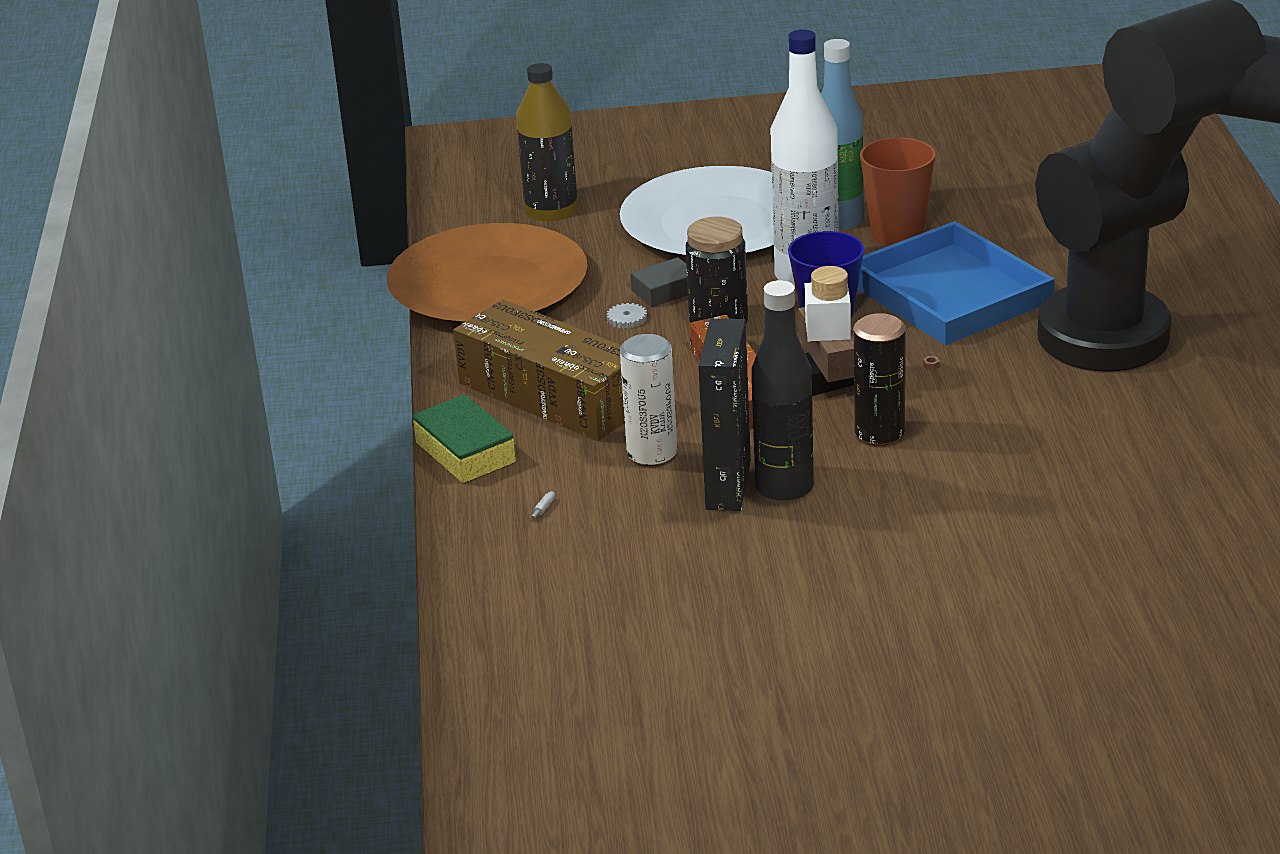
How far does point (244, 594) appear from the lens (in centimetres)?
302.3

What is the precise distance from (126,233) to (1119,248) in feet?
3.396

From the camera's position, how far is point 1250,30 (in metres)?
2.387

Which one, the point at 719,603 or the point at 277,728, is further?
the point at 277,728

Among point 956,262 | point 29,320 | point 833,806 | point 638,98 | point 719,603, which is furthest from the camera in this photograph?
point 638,98

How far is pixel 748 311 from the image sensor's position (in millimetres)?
2781

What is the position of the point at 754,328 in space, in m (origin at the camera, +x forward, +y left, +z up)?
(2.748, -0.130, 0.112)

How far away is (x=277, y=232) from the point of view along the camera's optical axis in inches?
171.32

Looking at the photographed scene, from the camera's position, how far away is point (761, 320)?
2.762m

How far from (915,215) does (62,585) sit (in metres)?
1.314

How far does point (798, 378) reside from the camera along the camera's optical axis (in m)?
2.385

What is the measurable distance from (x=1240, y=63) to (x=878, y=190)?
22.35 inches

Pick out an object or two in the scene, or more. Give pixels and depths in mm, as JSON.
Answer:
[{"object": "box", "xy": [725, 414], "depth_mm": 2384}, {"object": "plate", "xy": [486, 270], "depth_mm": 2889}]

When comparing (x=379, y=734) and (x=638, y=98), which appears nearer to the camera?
(x=379, y=734)

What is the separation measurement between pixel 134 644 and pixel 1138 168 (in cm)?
111.8

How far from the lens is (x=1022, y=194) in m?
2.984

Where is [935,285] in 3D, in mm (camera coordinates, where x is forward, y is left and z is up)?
(2801, -342, 164)

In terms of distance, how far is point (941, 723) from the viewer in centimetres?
215.2
